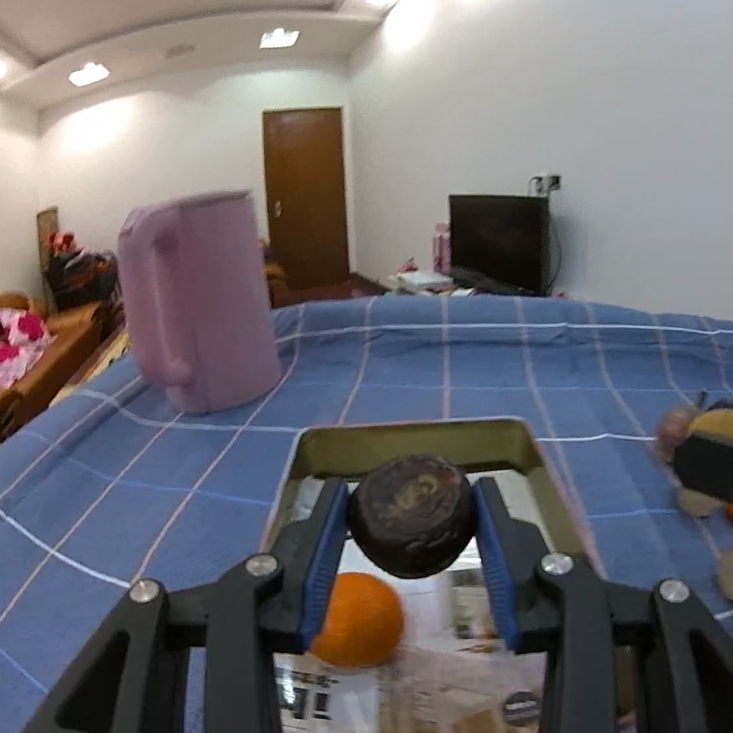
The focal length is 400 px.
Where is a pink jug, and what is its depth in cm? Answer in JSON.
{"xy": [198, 311], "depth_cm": 32.9}
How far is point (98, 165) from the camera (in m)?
2.68
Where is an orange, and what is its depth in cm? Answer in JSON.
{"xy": [359, 622], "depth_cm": 14.2}
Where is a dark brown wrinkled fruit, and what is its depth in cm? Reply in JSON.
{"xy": [413, 515], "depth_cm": 10.4}
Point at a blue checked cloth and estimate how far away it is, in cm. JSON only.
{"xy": [487, 360], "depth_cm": 43.0}
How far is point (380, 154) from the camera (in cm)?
317.8
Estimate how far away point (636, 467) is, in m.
0.27
